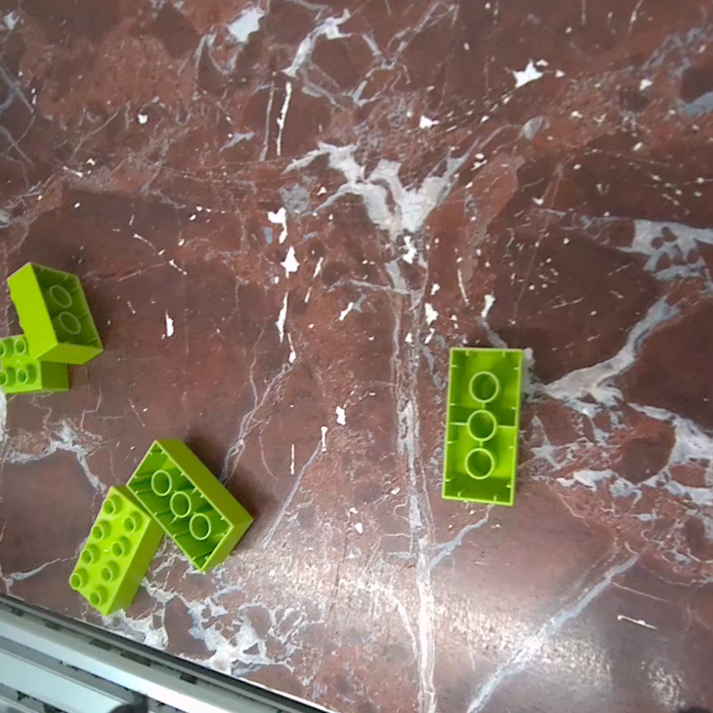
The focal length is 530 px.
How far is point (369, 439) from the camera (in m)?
0.272
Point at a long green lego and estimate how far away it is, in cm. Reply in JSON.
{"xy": [485, 380], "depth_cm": 23.7}
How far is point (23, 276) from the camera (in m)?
0.295
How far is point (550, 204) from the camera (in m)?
0.243
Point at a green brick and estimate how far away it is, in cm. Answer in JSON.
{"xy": [50, 302], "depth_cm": 30.1}
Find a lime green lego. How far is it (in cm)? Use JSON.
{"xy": [175, 487], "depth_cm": 28.4}
